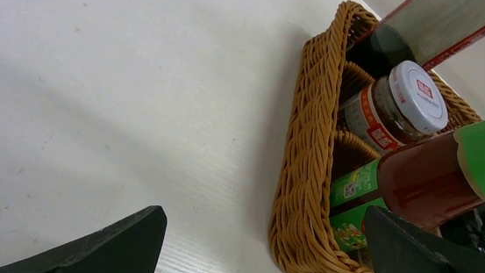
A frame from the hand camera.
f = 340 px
* **end effector to the short white-lidded red-labelled jar at pixel (398, 110) axial:** 11.9 centimeters.
* **the short white-lidded red-labelled jar at pixel (398, 110) left/right of gripper:** Right.
* **required lateral move for the wicker tray at pixel (322, 153):** Right.
